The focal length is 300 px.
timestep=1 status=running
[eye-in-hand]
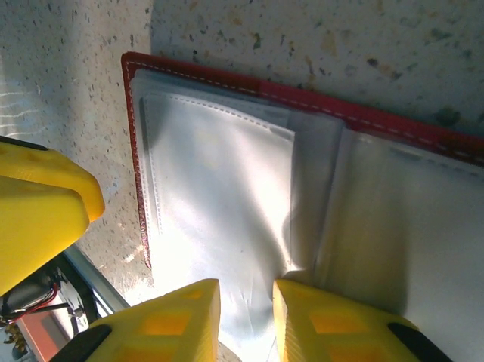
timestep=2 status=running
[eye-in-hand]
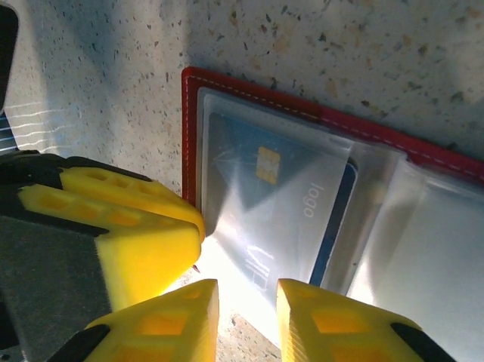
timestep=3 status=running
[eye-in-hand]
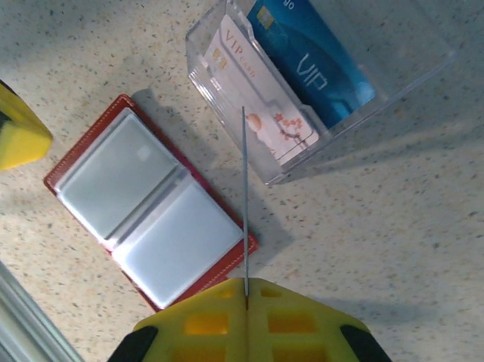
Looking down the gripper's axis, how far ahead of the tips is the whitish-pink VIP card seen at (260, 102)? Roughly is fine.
roughly 119 mm
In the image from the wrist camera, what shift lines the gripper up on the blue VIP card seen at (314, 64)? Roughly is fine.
right 37 mm, then up 60 mm
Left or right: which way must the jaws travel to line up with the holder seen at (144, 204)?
left
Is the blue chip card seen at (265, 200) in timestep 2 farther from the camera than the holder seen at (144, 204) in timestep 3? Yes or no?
no
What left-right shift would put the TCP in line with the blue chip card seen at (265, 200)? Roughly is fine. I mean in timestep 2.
right 6 mm
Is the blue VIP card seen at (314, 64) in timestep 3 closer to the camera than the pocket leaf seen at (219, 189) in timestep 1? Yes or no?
no
